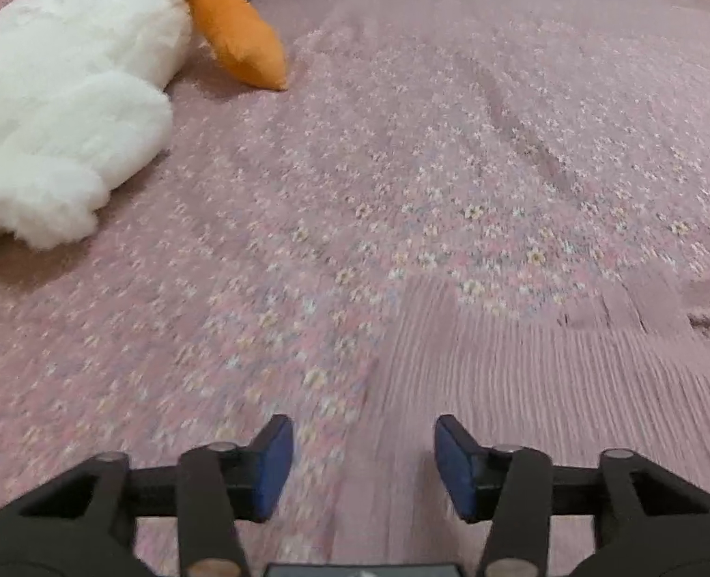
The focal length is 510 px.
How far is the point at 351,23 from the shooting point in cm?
68.3

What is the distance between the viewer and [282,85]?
51.1cm

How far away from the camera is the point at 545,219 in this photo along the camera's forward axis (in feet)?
1.004

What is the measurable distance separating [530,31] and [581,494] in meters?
0.692

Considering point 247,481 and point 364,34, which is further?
point 364,34

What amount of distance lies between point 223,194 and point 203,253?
0.069 metres

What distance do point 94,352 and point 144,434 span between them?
7.5 cm

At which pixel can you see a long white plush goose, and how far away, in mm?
(35, 108), 317 mm

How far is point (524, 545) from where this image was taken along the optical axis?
0.064 meters

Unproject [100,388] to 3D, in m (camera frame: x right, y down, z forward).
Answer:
(-0.136, 0.052, 0.242)

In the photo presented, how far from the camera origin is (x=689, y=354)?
8.06 inches

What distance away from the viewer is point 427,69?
0.511 metres

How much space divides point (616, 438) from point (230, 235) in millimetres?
257

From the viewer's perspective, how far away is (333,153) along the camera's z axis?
391 mm

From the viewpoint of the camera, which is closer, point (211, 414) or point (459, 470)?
point (459, 470)

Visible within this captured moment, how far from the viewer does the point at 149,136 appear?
1.251ft

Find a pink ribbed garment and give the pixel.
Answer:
(594,380)

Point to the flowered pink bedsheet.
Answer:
(492, 121)

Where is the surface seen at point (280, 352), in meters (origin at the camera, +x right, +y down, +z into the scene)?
(-0.037, 0.031, 0.249)
